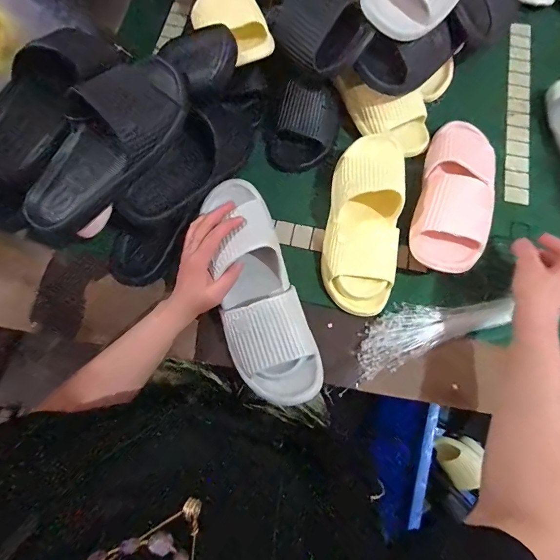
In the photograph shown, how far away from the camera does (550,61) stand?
0.645 meters

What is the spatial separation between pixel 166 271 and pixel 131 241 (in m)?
0.068

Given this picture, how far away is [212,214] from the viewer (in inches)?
18.07

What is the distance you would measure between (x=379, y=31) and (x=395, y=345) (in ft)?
1.393

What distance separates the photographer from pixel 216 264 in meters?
0.439

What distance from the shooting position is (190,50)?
18.05 inches

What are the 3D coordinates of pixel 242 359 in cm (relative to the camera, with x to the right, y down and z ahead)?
(-5.1, 10.7, 45.2)

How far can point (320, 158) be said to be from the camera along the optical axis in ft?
1.883

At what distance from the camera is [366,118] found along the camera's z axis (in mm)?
547

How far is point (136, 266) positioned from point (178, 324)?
14.3 centimetres

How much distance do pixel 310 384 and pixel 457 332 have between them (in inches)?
8.89

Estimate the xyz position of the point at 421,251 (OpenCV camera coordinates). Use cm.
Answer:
(19.9, -3.9, 47.4)

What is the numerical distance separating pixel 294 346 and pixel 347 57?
0.410 metres

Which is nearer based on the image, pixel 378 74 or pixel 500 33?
pixel 378 74

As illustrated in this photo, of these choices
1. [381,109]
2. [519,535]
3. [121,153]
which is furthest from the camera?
[381,109]

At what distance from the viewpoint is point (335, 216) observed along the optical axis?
0.491 metres

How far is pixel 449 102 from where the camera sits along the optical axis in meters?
0.611

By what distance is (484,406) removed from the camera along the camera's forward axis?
0.453 m

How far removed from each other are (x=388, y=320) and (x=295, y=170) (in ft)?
0.951

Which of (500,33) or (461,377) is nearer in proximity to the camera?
(461,377)

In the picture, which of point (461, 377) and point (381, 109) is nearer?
point (461, 377)

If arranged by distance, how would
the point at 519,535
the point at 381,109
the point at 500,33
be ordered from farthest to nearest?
the point at 500,33 → the point at 381,109 → the point at 519,535

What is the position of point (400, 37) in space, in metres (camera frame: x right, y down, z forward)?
(0.158, -0.320, 0.445)
